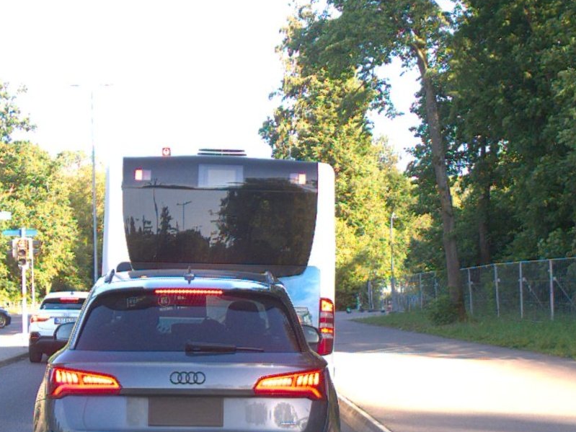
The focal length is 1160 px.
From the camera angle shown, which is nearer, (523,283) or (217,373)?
(217,373)

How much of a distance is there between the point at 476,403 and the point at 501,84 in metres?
28.5

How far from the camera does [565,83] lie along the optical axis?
36004 mm

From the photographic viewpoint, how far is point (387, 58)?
134 feet

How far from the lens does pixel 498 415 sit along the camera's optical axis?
1260 centimetres

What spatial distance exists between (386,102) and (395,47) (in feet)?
14.7

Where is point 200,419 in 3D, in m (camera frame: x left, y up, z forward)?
(0.49, -1.09, 6.47)

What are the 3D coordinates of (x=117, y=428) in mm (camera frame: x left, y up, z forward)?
(950, -1128, 6401)

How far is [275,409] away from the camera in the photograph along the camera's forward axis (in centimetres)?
652

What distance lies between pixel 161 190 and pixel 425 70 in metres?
29.1

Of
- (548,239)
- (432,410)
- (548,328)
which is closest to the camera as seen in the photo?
(432,410)

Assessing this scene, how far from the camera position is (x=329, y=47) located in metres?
39.0

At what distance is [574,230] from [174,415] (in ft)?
97.4

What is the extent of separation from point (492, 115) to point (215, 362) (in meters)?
37.4

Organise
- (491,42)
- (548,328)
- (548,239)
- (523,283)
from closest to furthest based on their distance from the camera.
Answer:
1. (548,328)
2. (548,239)
3. (523,283)
4. (491,42)

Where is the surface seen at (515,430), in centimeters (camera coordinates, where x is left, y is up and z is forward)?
(-220, -197, 1126)

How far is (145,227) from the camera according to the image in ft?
40.3

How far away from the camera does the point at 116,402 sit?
6.49m

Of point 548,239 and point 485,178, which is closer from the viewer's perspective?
point 548,239

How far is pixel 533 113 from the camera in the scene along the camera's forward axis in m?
39.4

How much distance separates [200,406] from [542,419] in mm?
6497

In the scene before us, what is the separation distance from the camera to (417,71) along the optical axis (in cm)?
4253
